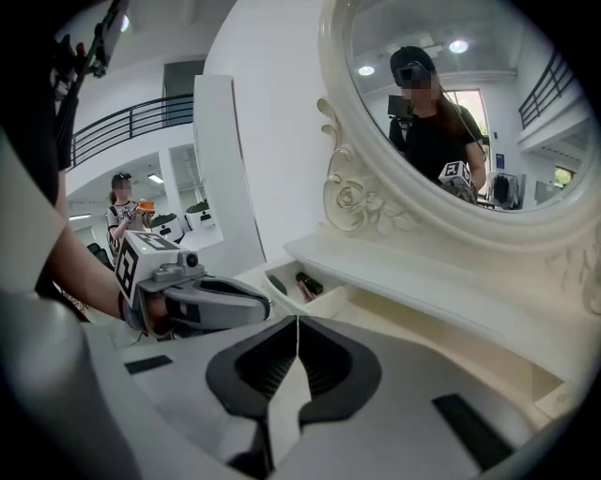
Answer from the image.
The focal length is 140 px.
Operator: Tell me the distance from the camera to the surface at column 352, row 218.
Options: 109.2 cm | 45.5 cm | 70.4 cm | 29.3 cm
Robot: 29.3 cm
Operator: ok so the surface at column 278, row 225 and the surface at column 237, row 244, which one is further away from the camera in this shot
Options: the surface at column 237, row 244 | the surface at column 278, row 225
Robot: the surface at column 237, row 244
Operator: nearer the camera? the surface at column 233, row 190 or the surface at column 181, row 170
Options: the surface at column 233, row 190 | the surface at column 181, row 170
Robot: the surface at column 233, row 190
